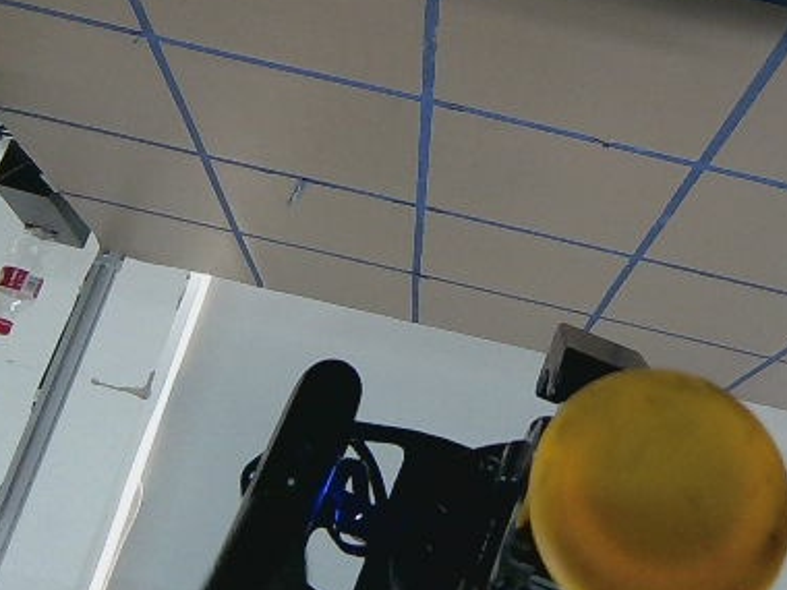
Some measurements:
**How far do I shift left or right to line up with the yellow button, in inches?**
right by 1.0 inches

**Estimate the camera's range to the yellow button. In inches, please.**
9.3 inches

